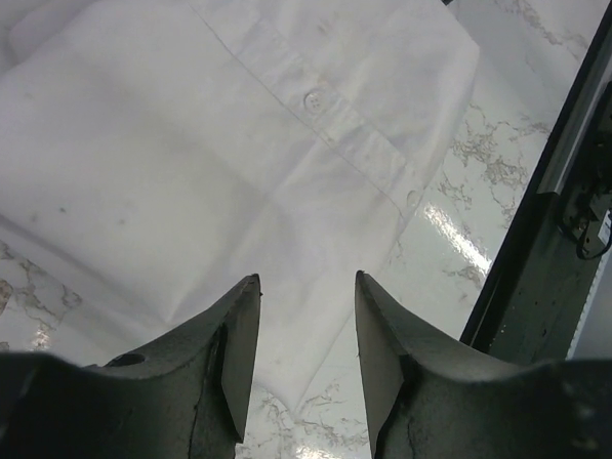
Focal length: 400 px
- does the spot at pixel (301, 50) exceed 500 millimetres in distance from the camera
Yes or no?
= No
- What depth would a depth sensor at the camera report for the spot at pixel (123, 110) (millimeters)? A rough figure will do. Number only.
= 170
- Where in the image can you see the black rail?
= (551, 243)
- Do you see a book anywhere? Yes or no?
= No
